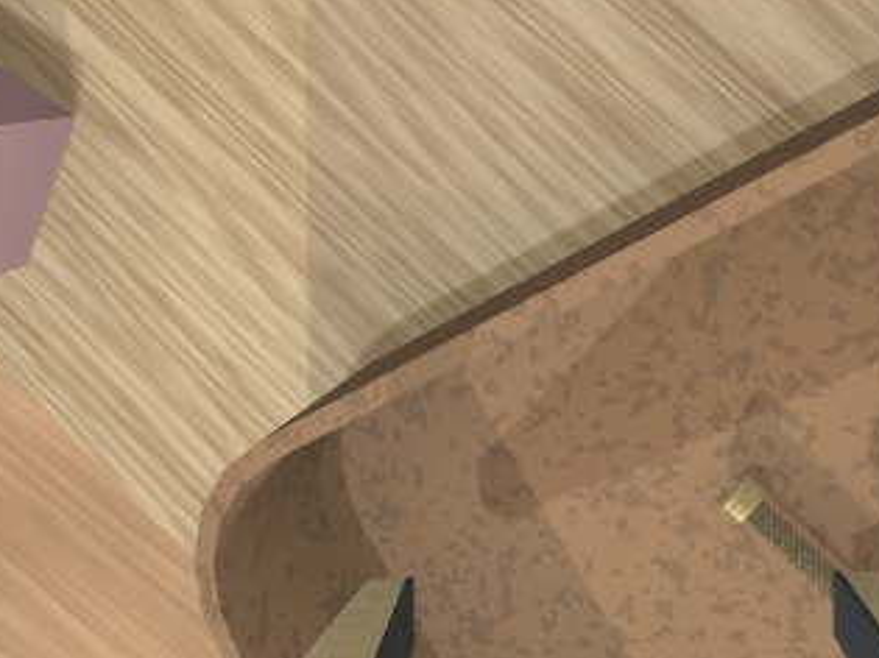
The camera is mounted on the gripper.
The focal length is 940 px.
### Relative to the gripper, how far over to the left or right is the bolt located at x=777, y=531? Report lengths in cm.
2.7 centimeters to the right

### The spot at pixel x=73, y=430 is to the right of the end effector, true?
No

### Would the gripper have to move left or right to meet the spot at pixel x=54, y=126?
Left

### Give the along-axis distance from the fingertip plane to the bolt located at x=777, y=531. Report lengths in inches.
0.2 inches

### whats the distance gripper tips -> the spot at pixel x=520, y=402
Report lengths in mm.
41 millimeters

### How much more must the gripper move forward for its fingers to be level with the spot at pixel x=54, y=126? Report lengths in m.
0.039 meters

